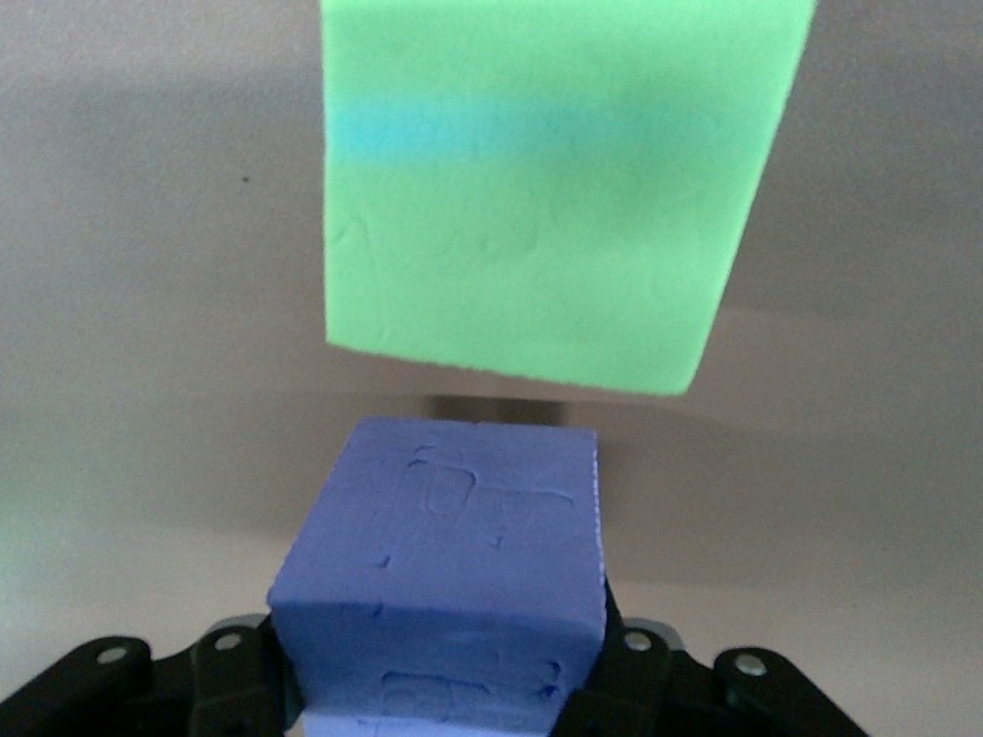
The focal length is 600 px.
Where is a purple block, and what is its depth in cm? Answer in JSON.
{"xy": [438, 590], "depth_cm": 10.4}
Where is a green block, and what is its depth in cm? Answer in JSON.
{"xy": [544, 168], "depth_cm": 8.1}
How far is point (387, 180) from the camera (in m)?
0.083
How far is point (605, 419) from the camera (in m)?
0.171
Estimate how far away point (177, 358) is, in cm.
17.6
